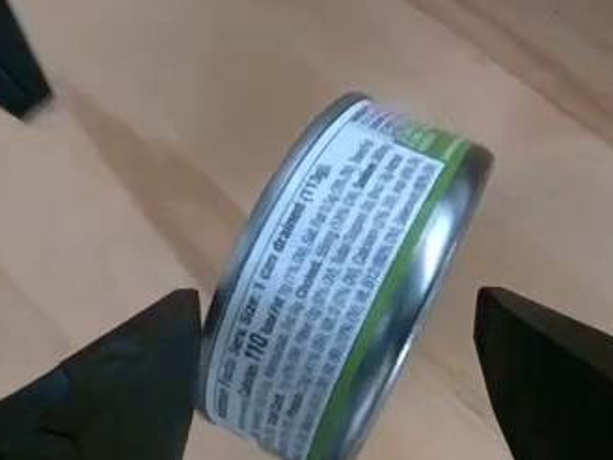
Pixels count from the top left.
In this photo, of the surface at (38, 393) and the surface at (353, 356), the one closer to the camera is the surface at (38, 393).
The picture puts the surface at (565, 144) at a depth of 172 mm.
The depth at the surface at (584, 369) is 75 mm.
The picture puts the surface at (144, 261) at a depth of 213 mm.
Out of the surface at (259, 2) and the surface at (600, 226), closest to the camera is the surface at (600, 226).
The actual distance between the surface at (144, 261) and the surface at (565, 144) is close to 141 mm.
